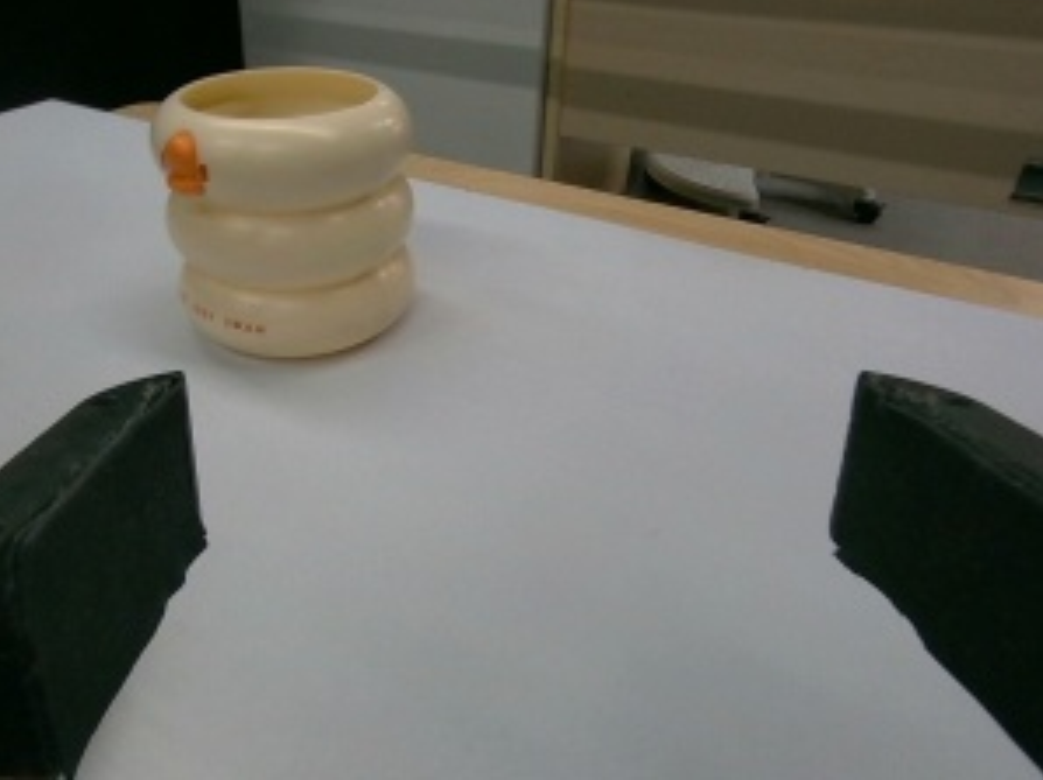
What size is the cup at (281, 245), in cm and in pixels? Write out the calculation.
Real span ~ 12.7 cm
Endpoints: (281, 68), (281, 358)
Apparent span = 358 - 68 = 290 px
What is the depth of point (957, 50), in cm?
114.9
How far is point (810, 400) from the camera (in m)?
0.296
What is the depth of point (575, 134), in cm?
152.8
